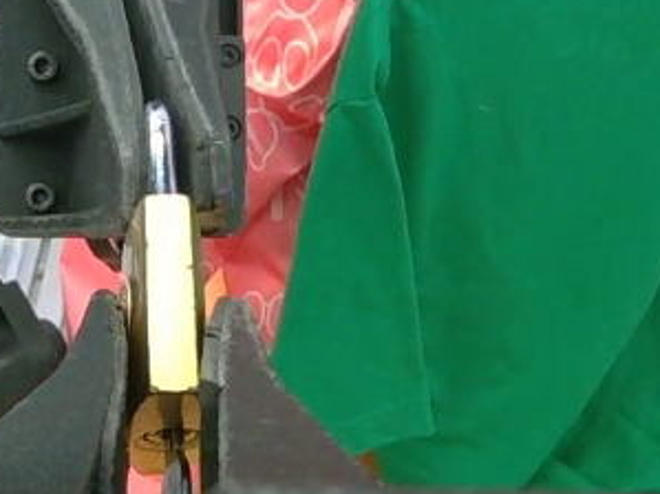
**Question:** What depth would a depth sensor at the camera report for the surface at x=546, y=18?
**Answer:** About 41.3 centimeters.

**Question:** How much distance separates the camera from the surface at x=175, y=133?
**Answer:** About 16.0 centimeters.

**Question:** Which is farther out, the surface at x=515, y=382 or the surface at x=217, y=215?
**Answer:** The surface at x=515, y=382.

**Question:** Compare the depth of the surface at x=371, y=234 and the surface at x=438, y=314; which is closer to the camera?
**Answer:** The surface at x=371, y=234.

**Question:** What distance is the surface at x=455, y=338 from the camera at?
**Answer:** About 51.0 centimeters.

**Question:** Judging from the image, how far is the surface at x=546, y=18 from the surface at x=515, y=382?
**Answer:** About 20.6 centimeters.

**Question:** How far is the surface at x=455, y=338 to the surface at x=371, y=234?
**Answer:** About 11.9 centimeters.

